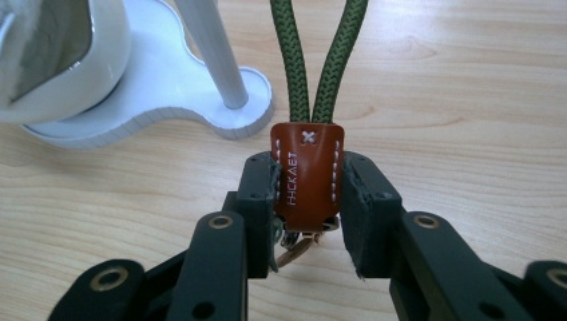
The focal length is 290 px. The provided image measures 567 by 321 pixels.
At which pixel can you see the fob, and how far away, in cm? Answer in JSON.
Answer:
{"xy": [306, 171], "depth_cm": 8.1}

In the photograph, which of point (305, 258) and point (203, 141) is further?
point (203, 141)

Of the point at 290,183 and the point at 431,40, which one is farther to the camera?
the point at 431,40

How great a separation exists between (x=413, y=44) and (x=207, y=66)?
0.576 feet

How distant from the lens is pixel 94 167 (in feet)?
0.770

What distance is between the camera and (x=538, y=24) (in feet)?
0.792

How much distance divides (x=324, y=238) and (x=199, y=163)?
0.358 ft

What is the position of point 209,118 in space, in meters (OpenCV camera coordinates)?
(-0.057, -0.032, 0.225)

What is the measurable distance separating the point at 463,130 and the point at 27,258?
33.3cm

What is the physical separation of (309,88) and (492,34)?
0.162m

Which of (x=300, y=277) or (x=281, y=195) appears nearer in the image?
(x=281, y=195)

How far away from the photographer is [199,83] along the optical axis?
23.9 cm

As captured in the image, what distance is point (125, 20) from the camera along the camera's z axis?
0.215m

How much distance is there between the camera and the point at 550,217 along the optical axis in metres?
0.185

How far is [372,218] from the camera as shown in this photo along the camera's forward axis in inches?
2.75

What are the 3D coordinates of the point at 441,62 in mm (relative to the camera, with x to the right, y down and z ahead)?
(131, -81, 238)

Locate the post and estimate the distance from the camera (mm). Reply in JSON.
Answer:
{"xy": [214, 60], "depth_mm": 182}

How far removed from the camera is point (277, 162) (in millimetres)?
85

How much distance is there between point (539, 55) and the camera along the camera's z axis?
230 millimetres
